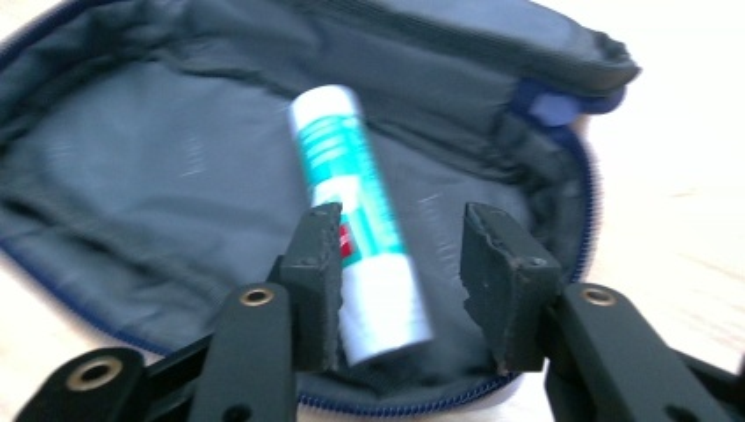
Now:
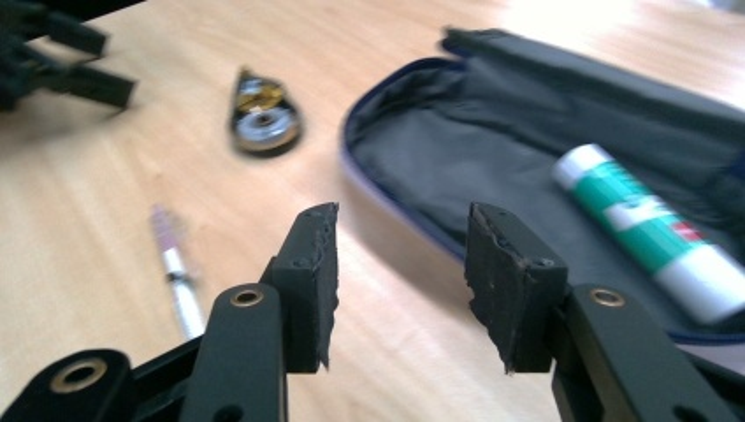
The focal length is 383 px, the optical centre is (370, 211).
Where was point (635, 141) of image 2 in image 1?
[402, 77]
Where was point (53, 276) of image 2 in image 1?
out of view
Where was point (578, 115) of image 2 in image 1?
[331, 46]
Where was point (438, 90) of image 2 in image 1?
[161, 31]
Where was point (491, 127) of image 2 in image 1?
[237, 77]
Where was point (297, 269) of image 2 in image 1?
on the gripper
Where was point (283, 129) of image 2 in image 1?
out of view
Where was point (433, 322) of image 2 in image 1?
hidden
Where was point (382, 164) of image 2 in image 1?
[55, 167]
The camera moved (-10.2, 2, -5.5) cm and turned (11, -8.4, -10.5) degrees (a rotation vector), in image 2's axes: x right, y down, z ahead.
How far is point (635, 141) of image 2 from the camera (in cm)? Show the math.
Same point in image 1: (402, 77)
Lens distortion: small
Corrected for the turn = (402, 77) rotated by (-11, 8.4, 10.5) degrees = (474, 165)
Shift in x = 474 − 635 = -161 px
Pixels from centre = 474 − 370 = 104 px
Depth = (focal length × move right − pixels from centre × move ahead) / shift = (383 × (-10.2) − 104 × (-5.5)) / (-161) = (-3906.6 − (-572)) / (-161) = -3334.6 / (-161) = 20.7 cm
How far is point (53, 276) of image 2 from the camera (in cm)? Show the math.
Same point in image 1: out of view, so can't triangulate
Estimated depth ≈ 20.2 cm
